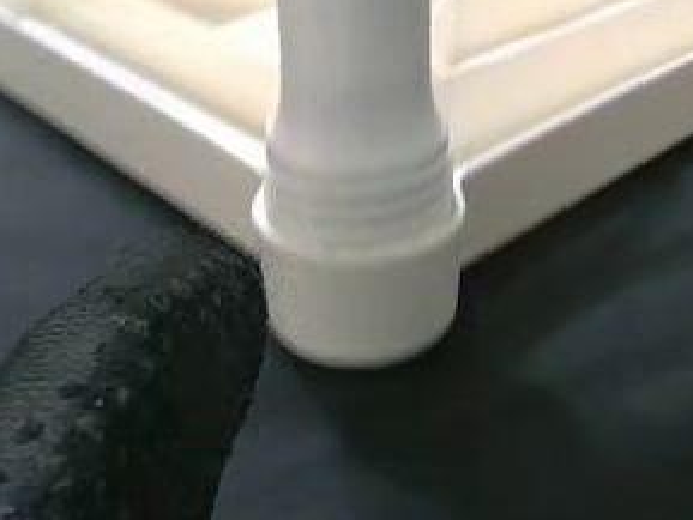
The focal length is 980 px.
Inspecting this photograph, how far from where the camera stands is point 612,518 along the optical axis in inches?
8.09

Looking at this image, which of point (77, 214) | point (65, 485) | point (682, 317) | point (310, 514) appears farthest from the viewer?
point (77, 214)

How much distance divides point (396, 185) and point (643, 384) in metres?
0.082

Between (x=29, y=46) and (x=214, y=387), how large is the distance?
30.2cm

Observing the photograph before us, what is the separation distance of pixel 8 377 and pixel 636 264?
23.7 cm

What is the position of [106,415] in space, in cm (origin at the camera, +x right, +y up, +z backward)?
(-1.6, -1.0, -6.8)

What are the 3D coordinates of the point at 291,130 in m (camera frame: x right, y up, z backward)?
(-0.012, 0.029, -0.222)

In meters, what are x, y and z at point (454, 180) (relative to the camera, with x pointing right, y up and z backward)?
(0.027, 0.020, -0.244)

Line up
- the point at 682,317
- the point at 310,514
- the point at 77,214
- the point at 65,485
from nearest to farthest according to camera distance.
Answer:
the point at 65,485 → the point at 310,514 → the point at 682,317 → the point at 77,214

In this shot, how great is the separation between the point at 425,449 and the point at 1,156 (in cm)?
20.4

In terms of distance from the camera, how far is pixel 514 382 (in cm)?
24.3

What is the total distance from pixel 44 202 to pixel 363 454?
156 mm

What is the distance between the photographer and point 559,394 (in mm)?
238

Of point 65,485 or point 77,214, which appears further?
point 77,214

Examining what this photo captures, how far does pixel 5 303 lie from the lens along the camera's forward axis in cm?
28.2

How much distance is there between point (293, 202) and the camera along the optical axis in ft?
0.741

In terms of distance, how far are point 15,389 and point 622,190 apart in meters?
0.270

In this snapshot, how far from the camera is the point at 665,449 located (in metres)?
0.221

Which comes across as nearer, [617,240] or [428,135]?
[428,135]

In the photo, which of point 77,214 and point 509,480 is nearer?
point 509,480

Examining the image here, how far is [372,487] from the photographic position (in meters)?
0.217

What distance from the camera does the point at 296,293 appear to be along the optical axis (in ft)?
0.776

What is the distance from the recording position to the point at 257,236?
0.780ft
